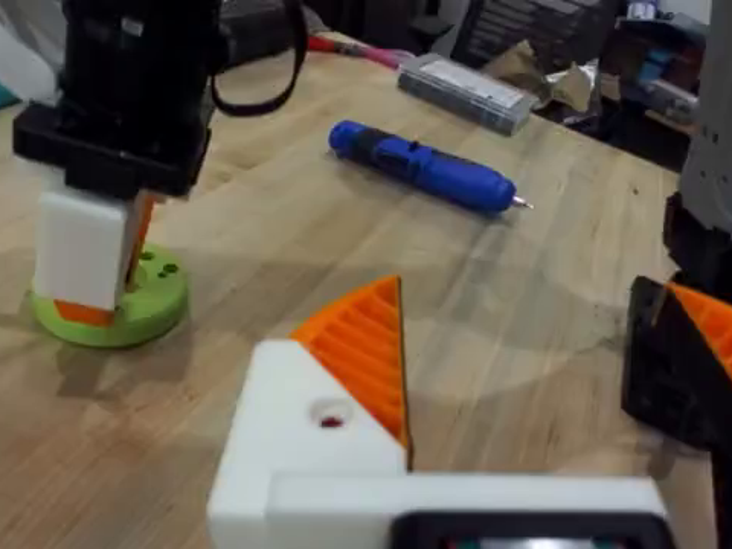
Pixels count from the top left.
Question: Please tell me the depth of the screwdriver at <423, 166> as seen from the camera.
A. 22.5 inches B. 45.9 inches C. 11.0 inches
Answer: A

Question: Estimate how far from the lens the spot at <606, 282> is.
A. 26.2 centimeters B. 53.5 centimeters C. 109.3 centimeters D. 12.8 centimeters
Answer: B

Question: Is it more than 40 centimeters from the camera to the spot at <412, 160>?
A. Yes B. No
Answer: A

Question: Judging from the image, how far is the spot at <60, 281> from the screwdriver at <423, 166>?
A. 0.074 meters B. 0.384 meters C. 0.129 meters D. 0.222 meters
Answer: B

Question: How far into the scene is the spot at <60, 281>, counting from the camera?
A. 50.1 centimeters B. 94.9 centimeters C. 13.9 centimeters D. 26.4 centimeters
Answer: D

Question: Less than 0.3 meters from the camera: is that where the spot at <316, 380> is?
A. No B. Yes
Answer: B

